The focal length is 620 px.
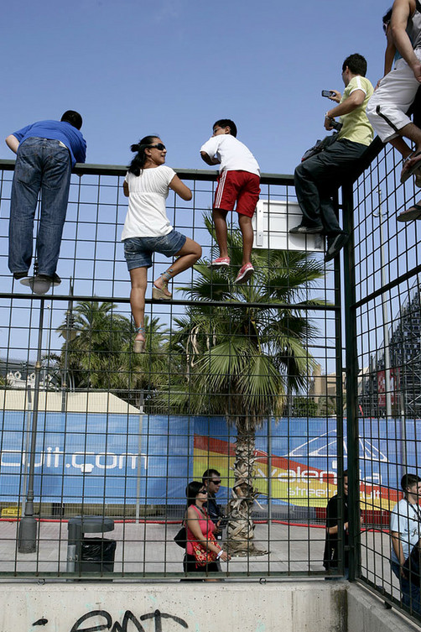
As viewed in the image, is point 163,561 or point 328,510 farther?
point 328,510

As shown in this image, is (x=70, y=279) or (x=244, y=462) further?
(x=244, y=462)

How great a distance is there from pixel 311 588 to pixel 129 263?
2968 mm

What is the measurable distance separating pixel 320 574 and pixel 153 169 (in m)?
3.59

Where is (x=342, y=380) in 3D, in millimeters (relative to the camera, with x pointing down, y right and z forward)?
(548, 1124, 5292)

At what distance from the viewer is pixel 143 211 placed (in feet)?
17.1

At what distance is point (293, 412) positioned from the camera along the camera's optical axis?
21.3 feet

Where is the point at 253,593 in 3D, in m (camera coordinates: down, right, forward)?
(2.11, 0.33, 4.77)

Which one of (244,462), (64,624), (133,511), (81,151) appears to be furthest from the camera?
(133,511)

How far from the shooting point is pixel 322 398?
5.35 meters

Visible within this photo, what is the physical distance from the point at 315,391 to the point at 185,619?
6.91 feet

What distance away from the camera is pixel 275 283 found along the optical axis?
10.3 m

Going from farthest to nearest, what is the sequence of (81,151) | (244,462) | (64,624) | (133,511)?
(133,511)
(244,462)
(81,151)
(64,624)

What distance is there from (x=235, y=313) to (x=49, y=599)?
5.66m

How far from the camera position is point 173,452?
12.5m

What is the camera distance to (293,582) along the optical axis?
4946mm

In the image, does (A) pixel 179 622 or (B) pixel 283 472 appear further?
(B) pixel 283 472

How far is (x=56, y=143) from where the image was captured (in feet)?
16.9

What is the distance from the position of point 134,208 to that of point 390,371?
2471 millimetres

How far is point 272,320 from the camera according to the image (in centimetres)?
758

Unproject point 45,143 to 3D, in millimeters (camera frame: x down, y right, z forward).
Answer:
(-1436, -1376, 5135)

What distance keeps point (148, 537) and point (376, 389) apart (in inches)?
392

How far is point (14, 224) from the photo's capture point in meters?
5.12
